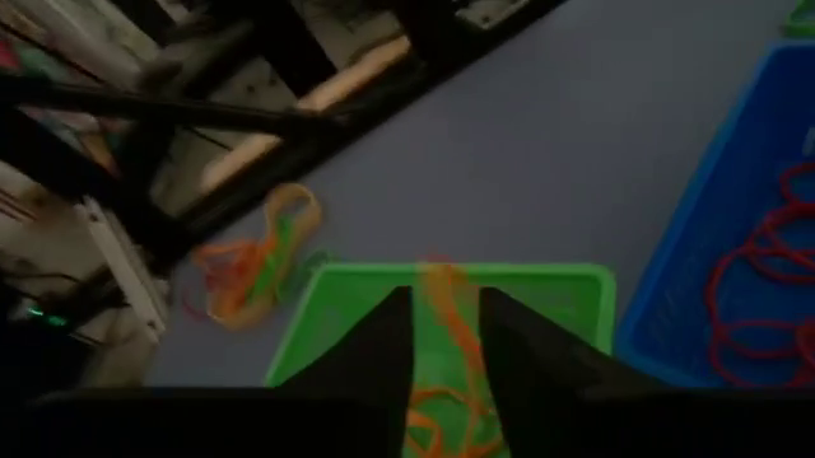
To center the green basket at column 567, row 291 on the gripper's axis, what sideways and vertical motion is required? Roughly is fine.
It's 5 centimetres right and 2 centimetres down.
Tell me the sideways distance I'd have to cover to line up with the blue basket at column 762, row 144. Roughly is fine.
I'd say 14 centimetres right.
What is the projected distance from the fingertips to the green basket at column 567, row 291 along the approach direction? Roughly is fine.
Looks like 5 centimetres.
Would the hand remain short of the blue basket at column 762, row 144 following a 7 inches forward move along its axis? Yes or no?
No.
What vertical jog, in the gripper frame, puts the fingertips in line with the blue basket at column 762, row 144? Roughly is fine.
Move the gripper 3 centimetres up.
